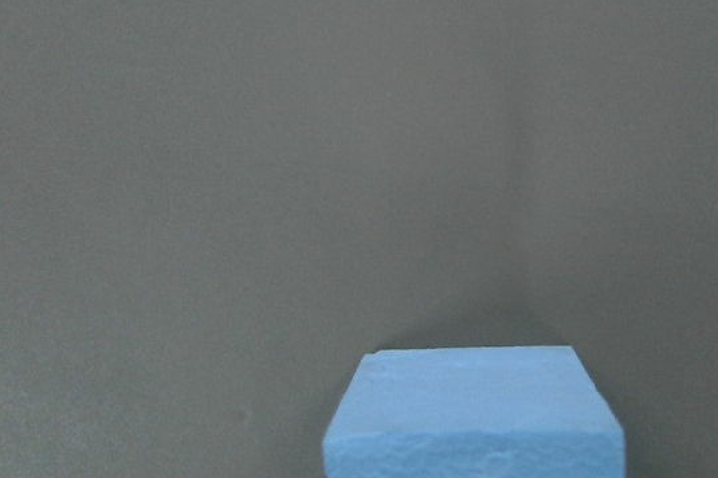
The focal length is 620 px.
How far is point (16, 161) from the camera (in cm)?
19.6
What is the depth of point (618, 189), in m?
0.182
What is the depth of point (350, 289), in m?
0.187
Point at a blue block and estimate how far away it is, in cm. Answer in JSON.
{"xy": [521, 411], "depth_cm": 13.4}
